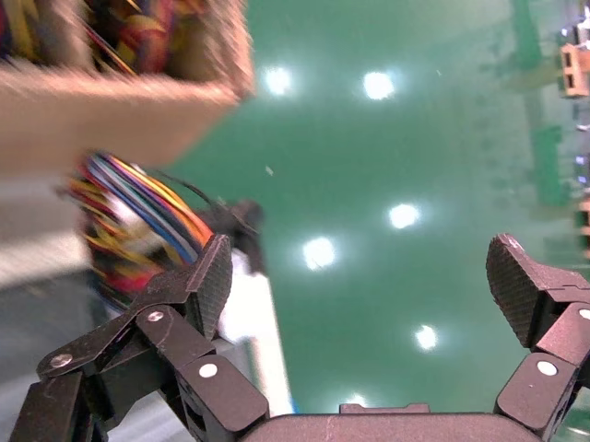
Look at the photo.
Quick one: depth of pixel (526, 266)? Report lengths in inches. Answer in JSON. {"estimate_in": 4.5}
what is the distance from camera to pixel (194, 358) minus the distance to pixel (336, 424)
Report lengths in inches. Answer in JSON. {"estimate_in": 0.8}
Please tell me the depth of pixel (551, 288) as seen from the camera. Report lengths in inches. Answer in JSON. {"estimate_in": 4.1}
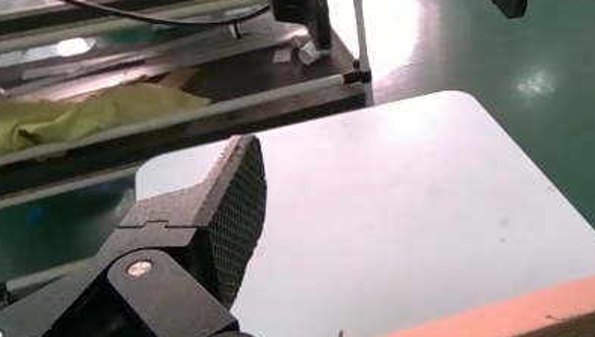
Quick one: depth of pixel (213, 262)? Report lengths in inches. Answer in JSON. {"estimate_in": 4.7}
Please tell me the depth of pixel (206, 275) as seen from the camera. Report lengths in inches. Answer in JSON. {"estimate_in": 4.7}
